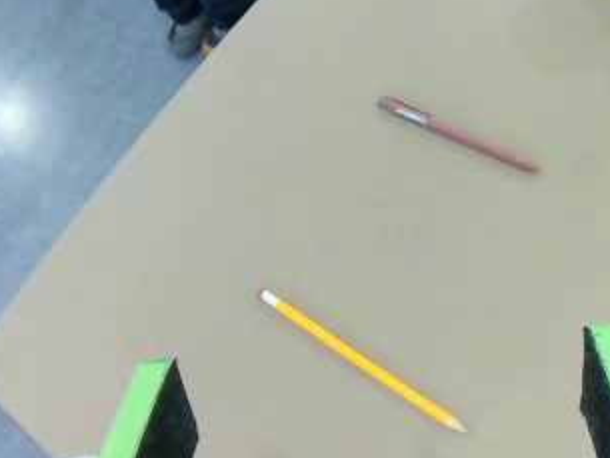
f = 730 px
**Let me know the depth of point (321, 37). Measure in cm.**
62.0 cm.

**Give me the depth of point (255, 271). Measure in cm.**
I'd estimate 56.1 cm.

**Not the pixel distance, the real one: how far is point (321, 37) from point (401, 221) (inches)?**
It's about 7.3 in.

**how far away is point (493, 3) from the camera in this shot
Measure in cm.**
Depth: 60.4 cm.

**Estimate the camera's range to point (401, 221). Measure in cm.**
Somewhere near 55.5 cm.

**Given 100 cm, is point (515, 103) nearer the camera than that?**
yes

